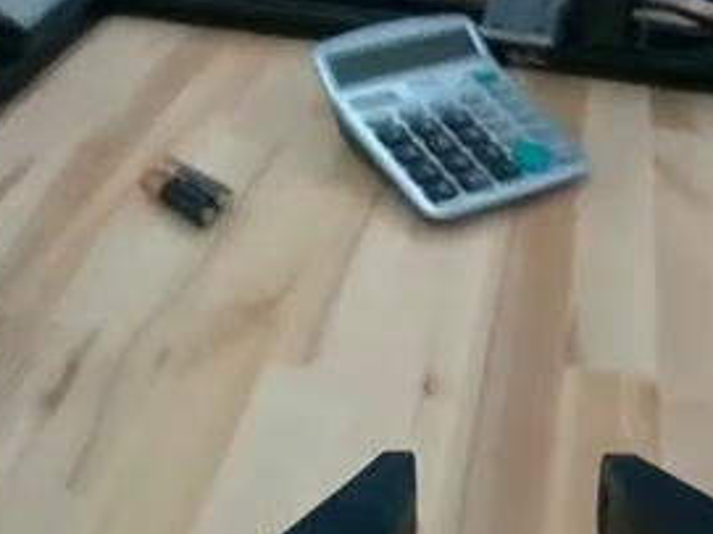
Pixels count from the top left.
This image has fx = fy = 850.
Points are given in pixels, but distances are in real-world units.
What's the spatial distance between pixel (40,40) and pixel (514,501)? Tell me briefly.
463 millimeters or so.
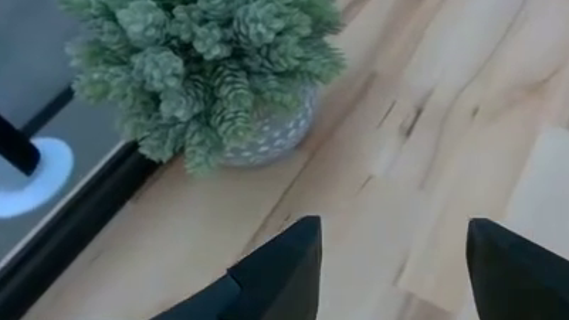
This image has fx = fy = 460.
What's the spatial distance between pixel (274,272) and pixel (541,17)? Tell me briefly.
373 millimeters or so.
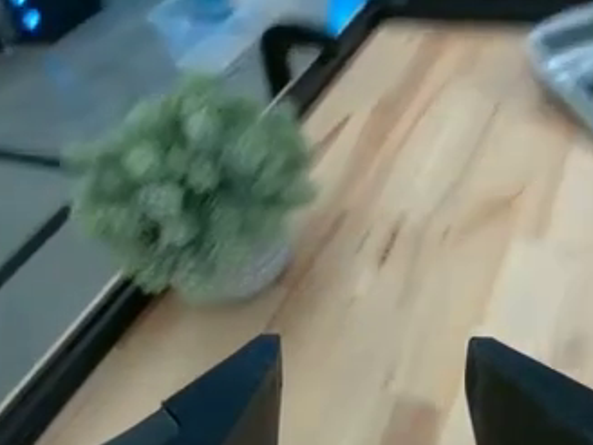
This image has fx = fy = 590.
What's the spatial distance between pixel (396,261) and pixel (216,178)? Tell me briefly.
150 millimeters or so.
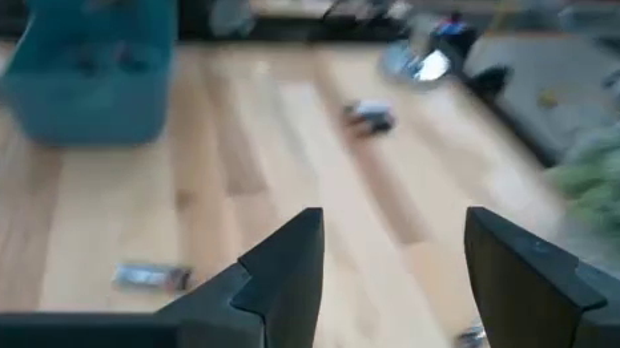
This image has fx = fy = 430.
What's the spatial distance between pixel (165,17) and pixel (433,120)? Tell me briefly.
348 millimeters or so.
